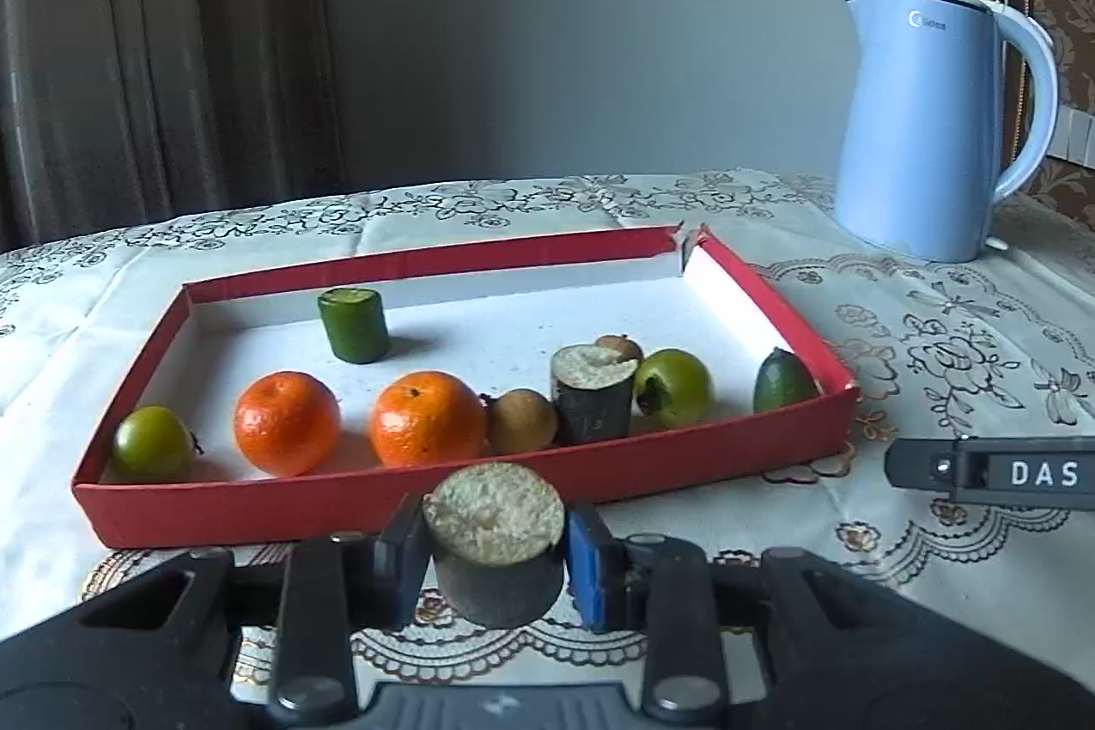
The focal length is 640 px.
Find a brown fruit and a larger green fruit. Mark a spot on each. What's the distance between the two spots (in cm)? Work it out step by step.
Brown fruit: pixel (520, 421), depth: about 24.4 cm
Larger green fruit: pixel (673, 390), depth: about 25.6 cm
Difference in the image plane: about 6.4 cm
Depth difference = 25.6 - 24.4 = 1.2 cm
Straight-line distance = sqrt(difference in the image plane^2 + depth difference^2) = sqrt(6.4^2 + 1.2^2) = 6.5 cm
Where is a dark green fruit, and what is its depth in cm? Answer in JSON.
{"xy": [783, 379], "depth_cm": 24.2}
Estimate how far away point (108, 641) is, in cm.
6.2
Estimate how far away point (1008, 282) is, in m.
0.409
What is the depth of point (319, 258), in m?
0.448
